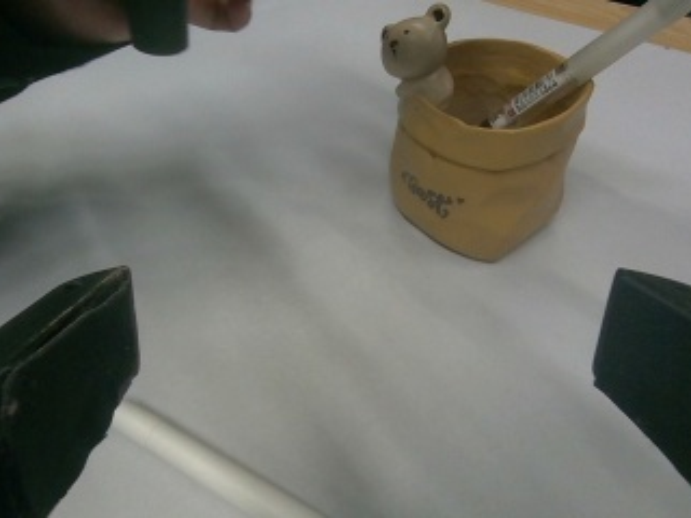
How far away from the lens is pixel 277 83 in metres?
0.379

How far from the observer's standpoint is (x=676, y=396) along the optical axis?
71 millimetres

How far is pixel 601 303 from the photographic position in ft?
0.696

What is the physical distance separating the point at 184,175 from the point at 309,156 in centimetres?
8.6

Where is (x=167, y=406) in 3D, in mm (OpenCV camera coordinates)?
(-78, 65, 200)

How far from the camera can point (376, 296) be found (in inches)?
8.95

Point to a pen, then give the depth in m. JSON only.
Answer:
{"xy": [581, 59], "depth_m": 0.183}

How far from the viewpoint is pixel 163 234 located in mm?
274

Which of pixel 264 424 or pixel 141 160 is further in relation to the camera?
pixel 141 160

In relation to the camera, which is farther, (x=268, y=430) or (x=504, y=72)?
(x=504, y=72)

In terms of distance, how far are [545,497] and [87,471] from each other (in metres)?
0.175

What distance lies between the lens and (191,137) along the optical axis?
0.343 meters

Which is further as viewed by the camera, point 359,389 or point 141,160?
point 141,160

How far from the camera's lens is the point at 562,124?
18.0 cm

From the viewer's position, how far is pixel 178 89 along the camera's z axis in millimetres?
395

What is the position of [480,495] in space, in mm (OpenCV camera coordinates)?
(47, 82, 166)

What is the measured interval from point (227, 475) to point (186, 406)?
4.2 centimetres

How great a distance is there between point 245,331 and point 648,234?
200 mm
